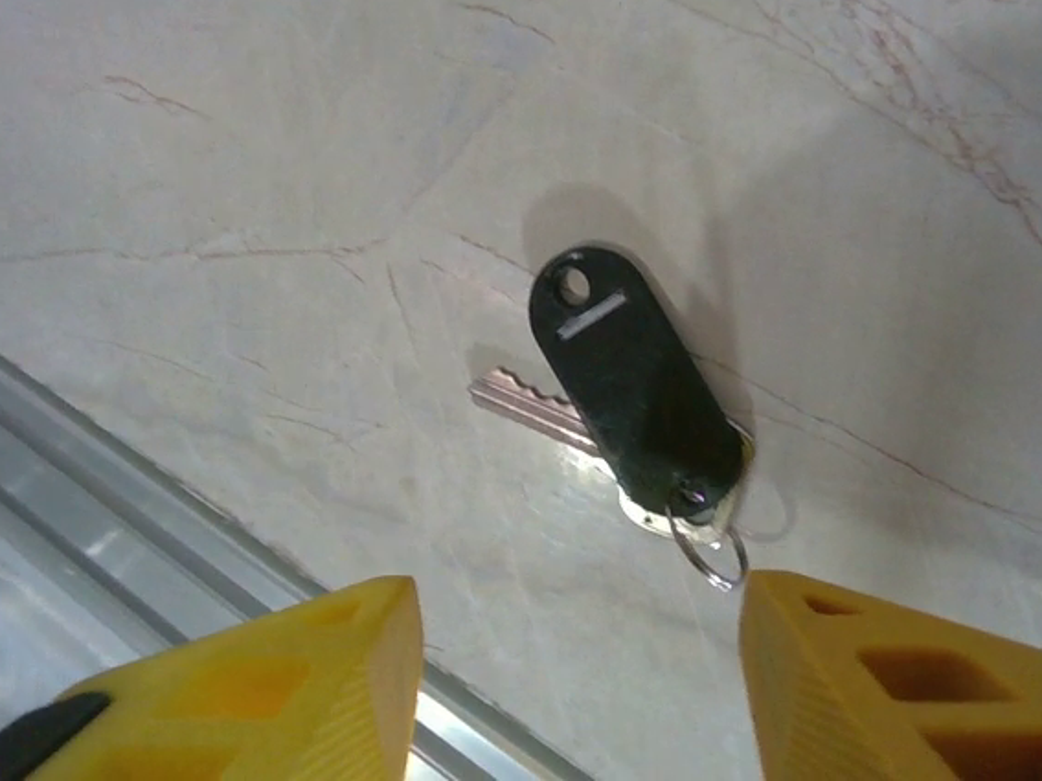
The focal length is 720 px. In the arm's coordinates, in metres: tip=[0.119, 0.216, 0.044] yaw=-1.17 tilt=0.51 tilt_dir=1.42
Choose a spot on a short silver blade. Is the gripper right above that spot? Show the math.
Short silver blade: at (526, 405)
Spot straight below the gripper: (660, 516)
Offset right in the picture ≈ -0.027 m
Offset up in the picture ≈ 0.015 m
Picture right, in the arm's axes = (cos(yaw), sin(yaw)) = (cos(-1.17), sin(-1.17)) = (0.390, -0.921)
Picture up, in the arm's axes = (-sin(yaw), cos(yaw)) = (0.921, 0.390)
Move = offset right × picture right + offset up × picture up = -0.027 × (0.390, -0.921) + 0.015 × (0.921, 0.390) = (0.003, 0.031) m
Target = tip + move = (0.119, 0.216) + (0.003, 0.031) = (0.122, 0.247) m
Length of the move = √(0.003² + 0.031²) = 0.031 m
Lined up (within 0.02 m)? 0.031 ≥ 0.02, so no
